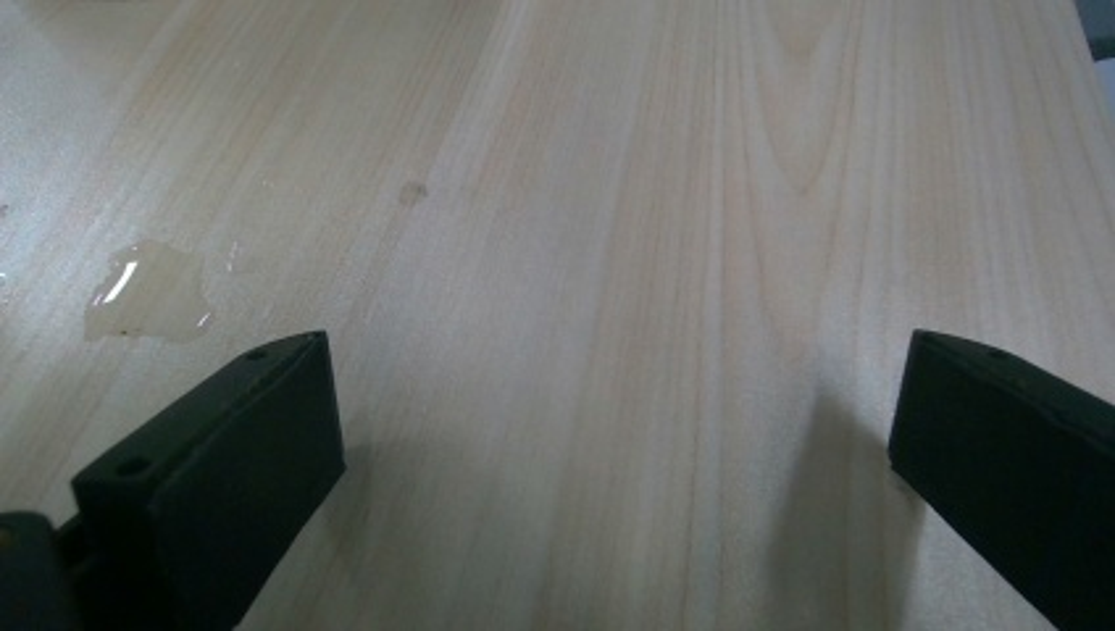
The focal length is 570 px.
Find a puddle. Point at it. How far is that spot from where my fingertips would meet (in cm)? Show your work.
Where the fingertips would meet: at (606, 353), depth ≈ 11.4 cm
Puddle: at (148, 303), depth ≈ 10.9 cm
Forward = object depth - fingertip depth = 10.9 - 11.4 = -0.5 cm
Right of the fingertips ≈ -8.8 cm
Down from the fingertips ≈ -1.0 cm
Total distance = √(forward² + right² + down²) = √((-0.5)² + (-8.8)² + (-1.0)²) = 8.9 cm
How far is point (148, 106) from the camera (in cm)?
13.2
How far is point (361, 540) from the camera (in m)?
0.090
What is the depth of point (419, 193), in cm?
12.1
